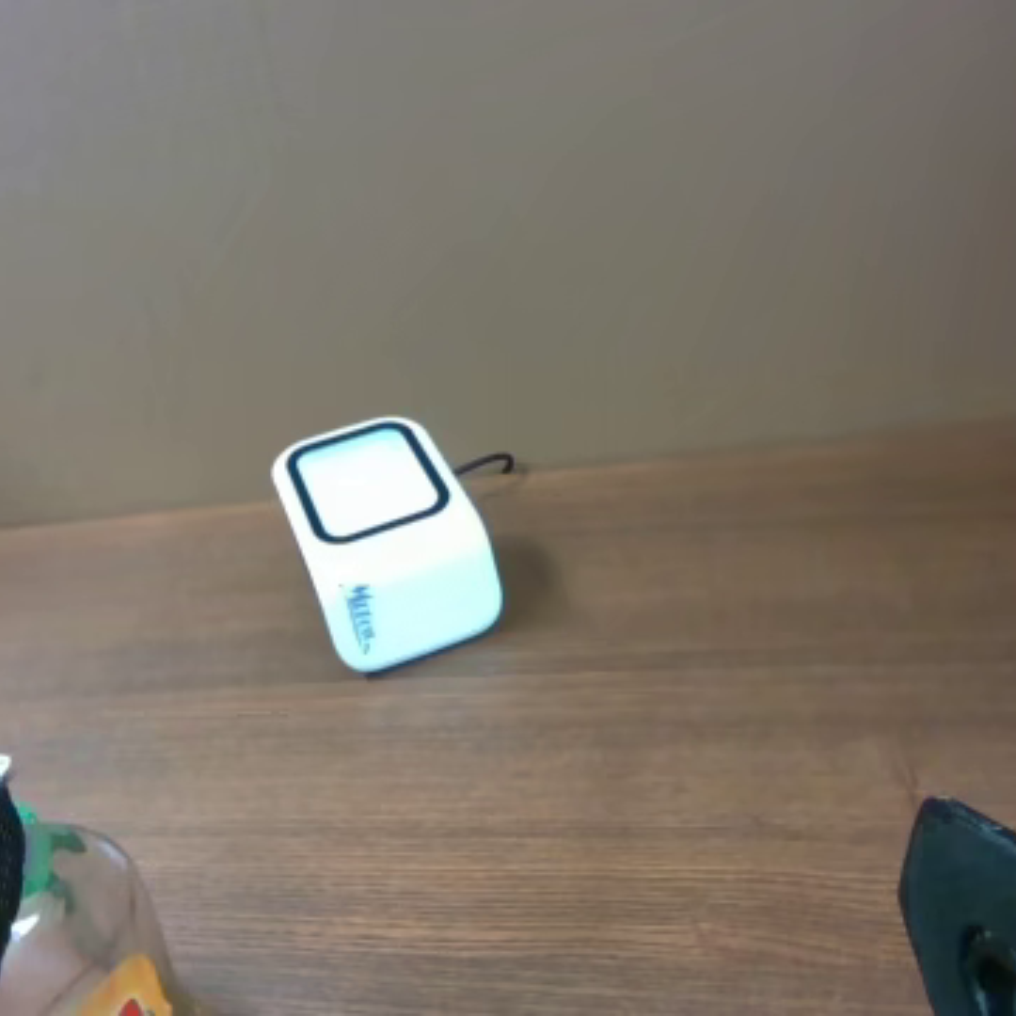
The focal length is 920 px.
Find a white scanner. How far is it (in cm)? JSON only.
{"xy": [388, 543], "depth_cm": 44.9}
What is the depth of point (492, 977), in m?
0.29
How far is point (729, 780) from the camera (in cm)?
34.8
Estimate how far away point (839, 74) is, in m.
0.50
